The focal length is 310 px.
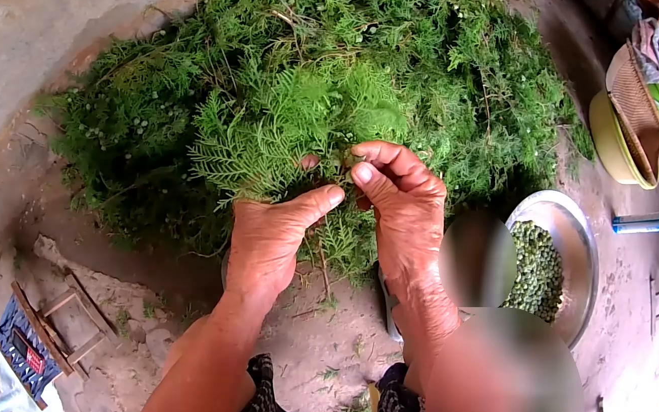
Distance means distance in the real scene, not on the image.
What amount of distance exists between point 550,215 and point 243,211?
0.845 meters

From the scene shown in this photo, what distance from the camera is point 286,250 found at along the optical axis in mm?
234

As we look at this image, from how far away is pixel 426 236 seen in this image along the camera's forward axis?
230 millimetres

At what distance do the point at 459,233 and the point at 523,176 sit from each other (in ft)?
0.827

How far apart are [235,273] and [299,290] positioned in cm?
51.5

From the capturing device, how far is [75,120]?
1.604 feet

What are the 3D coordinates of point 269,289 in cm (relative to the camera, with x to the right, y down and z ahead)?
(-4.7, 6.5, 23.4)

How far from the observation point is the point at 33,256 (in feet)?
2.137

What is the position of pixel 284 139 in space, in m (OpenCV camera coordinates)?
(-0.037, -0.057, 0.259)

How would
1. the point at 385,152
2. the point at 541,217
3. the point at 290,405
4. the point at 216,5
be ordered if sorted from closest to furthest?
1. the point at 385,152
2. the point at 216,5
3. the point at 290,405
4. the point at 541,217

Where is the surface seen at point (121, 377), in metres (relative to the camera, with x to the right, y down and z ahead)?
(-0.590, 0.492, 0.642)

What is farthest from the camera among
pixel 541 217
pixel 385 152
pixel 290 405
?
pixel 541 217

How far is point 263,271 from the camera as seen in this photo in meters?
0.226

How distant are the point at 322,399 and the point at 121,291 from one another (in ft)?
2.004

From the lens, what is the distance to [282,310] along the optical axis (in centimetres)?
70.5

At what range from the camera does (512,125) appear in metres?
0.635

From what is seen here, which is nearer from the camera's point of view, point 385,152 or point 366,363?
point 385,152

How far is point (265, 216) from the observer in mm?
232

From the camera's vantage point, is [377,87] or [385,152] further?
[377,87]

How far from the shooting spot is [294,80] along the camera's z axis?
1.631 feet

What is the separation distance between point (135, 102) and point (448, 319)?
697mm

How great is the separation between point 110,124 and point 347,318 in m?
0.722
